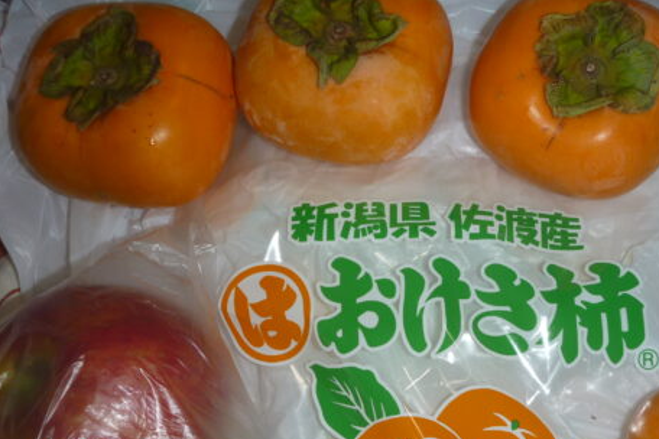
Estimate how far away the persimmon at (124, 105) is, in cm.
27.2
